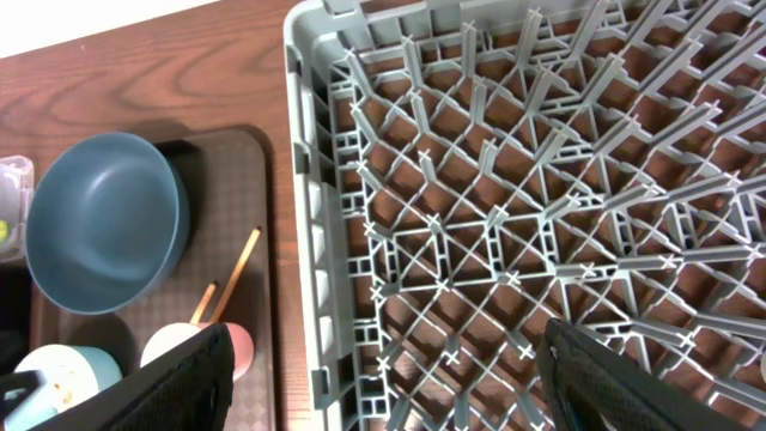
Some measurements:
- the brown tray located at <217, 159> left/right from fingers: Left by 0.195m.
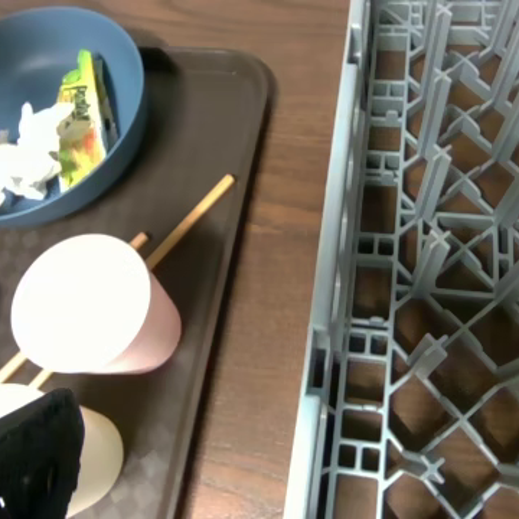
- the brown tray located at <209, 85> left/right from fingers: Left by 0.083m.
